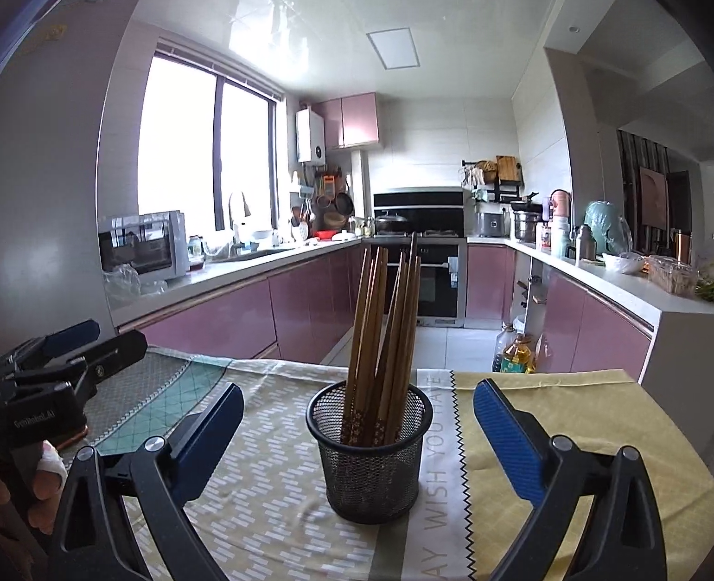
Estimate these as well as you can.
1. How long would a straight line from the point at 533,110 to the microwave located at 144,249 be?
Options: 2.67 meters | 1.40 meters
2.67 meters
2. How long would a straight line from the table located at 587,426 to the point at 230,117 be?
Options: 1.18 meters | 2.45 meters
2.45 meters
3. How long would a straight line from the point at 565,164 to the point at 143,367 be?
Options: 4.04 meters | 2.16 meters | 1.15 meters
2.16 meters
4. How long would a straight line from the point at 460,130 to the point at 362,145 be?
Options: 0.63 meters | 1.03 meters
1.03 meters
